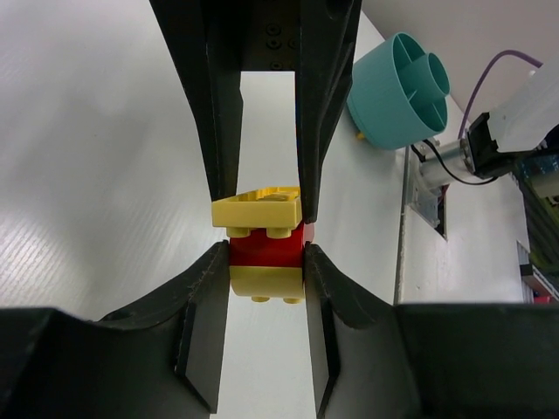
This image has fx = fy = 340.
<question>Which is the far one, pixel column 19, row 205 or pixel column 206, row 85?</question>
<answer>pixel column 19, row 205</answer>
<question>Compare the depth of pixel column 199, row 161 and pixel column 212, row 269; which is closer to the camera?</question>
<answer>pixel column 212, row 269</answer>
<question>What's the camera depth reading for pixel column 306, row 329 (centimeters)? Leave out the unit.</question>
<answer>34.6</answer>
